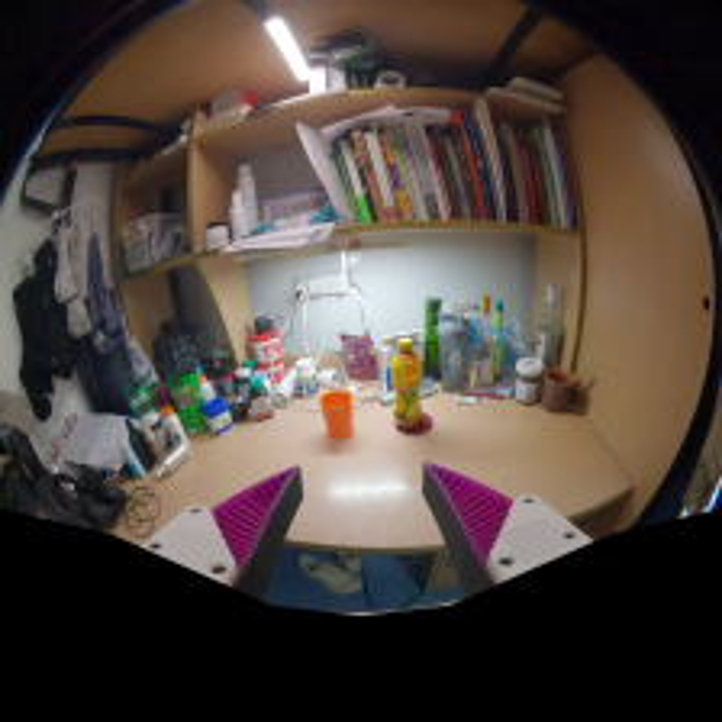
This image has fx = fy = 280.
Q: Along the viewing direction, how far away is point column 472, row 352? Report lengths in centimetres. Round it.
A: 76 cm.
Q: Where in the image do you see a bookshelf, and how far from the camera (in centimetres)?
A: column 436, row 169, 50 cm
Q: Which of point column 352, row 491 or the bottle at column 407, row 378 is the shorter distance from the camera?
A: Point column 352, row 491.
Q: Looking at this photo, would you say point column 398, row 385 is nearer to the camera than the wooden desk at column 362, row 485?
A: No.
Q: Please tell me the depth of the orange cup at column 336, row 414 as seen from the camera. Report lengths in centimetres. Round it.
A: 61 cm.
